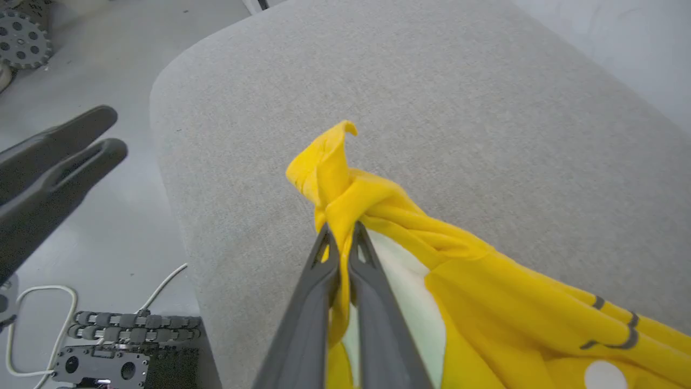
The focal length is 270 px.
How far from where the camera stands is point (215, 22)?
3.599 feet

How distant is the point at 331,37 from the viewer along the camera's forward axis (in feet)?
1.072

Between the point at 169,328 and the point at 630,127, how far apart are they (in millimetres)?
648

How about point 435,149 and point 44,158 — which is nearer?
point 44,158

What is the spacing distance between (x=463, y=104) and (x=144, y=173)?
869 millimetres

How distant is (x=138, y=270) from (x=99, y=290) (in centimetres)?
10.5

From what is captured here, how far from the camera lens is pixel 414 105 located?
257mm

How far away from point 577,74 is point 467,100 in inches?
5.29

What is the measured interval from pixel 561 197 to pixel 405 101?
154 millimetres

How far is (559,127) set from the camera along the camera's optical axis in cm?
23.4

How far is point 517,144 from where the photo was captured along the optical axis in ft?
0.744

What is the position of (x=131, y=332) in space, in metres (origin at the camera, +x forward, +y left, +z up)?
(0.393, 0.324, -0.213)

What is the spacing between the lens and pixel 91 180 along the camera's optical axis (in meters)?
0.105

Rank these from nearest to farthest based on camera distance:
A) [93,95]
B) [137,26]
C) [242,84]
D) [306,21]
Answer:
[242,84], [306,21], [93,95], [137,26]

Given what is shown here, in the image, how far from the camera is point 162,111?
344 millimetres

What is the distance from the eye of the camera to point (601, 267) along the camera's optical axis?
0.582 ft

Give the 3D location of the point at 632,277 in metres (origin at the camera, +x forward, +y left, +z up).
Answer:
(0.173, -0.200, -0.059)

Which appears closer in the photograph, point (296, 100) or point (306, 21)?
point (296, 100)

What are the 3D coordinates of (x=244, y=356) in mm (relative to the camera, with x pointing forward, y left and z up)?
(207, 78, -128)

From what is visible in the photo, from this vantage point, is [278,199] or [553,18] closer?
[278,199]

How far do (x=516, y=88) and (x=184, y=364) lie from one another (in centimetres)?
61.7

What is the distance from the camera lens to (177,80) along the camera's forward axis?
1.169 feet

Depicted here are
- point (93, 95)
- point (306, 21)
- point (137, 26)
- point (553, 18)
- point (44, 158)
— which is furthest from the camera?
point (137, 26)
